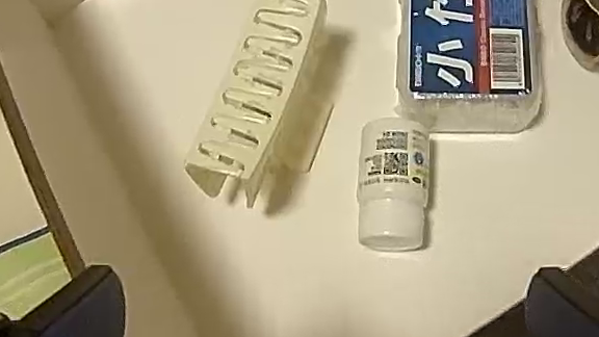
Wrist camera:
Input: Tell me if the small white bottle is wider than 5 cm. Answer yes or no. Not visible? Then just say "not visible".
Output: No
